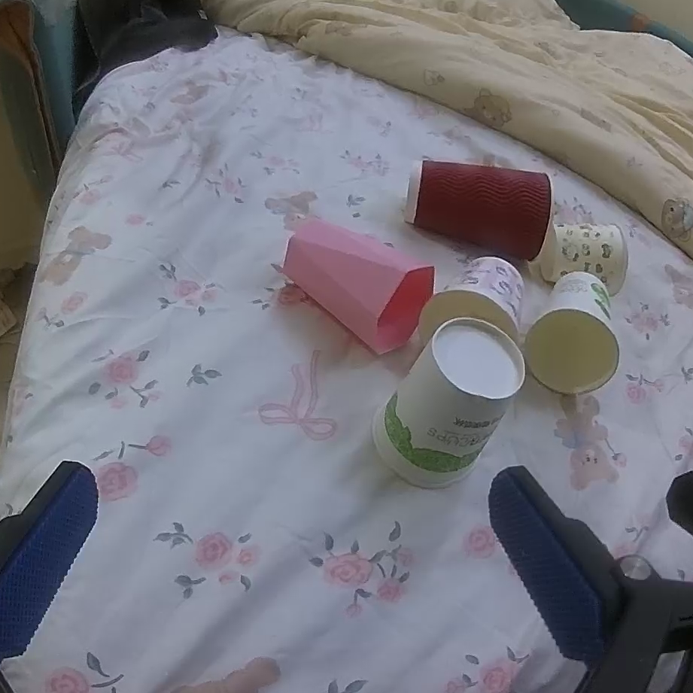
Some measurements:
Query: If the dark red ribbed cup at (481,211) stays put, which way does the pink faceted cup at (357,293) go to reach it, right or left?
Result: right
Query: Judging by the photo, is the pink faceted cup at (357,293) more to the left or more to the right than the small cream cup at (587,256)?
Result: left
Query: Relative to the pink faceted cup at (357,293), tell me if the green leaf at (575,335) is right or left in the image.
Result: right
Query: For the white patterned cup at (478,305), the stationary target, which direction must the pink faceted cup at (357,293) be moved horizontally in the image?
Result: right
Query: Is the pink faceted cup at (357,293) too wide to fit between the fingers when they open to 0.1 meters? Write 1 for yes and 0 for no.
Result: 0
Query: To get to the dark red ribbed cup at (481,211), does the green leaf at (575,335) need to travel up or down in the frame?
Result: up
